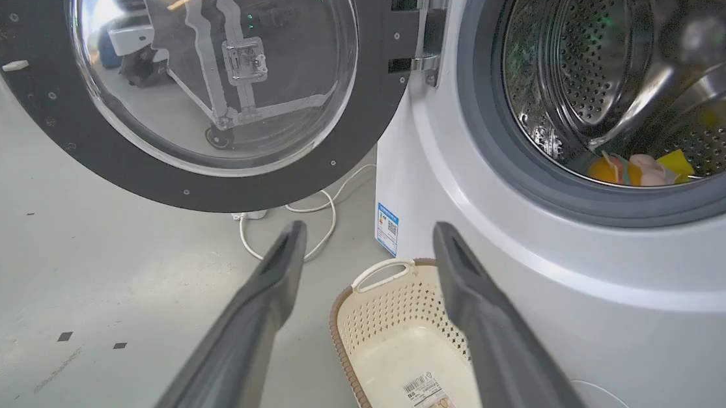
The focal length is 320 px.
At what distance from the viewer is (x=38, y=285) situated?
68.1cm

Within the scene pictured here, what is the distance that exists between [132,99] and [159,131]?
0.134ft

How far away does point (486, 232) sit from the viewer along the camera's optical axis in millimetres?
465

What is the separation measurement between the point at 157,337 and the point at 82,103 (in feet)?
1.48

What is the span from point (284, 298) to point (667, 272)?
38.7 cm

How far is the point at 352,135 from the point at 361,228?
41.0cm

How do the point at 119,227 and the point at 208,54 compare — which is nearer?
the point at 208,54

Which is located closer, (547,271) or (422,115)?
(547,271)

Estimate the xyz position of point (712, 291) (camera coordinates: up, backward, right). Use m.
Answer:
(-0.078, -0.271, 0.315)

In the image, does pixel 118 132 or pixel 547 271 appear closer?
pixel 118 132

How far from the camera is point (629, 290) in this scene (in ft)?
1.08

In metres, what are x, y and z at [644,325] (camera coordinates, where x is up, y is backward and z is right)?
(-0.125, -0.317, 0.292)

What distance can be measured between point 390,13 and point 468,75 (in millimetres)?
126

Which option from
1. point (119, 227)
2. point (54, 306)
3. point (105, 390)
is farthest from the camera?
point (119, 227)

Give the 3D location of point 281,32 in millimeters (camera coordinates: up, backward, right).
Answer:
(188, -350, -89)

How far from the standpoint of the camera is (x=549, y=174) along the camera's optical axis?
15.96 inches

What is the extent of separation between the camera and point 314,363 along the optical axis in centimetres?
54.8

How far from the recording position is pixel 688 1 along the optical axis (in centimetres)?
47.5

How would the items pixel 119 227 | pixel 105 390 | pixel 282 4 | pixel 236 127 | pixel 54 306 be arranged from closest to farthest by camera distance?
pixel 282 4, pixel 236 127, pixel 105 390, pixel 54 306, pixel 119 227

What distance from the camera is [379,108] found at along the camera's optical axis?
0.46 metres

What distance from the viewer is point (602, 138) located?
0.65 meters

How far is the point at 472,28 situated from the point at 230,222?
73.0cm

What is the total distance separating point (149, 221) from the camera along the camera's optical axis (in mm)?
867
